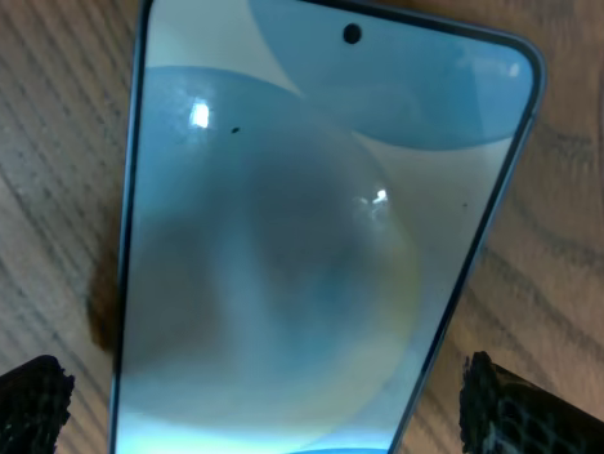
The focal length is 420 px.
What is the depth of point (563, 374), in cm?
11.6
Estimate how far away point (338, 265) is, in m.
0.09
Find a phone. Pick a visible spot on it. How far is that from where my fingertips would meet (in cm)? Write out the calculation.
Where the fingertips would meet: at (266, 381), depth: about 9.5 cm
Phone: at (330, 121), depth: about 8.1 cm
Ahead = object depth - fingertip depth = 8.1 - 9.5 = -1.4 cm
Right of the fingertips: about 1.3 cm
Down from the fingertips: about -5.5 cm
Distance = sqrt(ahead^2 + right^2 + down^2) = sqrt((-1.4)^2 + 1.3^2 + (-5.5)^2) = 5.8 cm
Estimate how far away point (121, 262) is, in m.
0.10
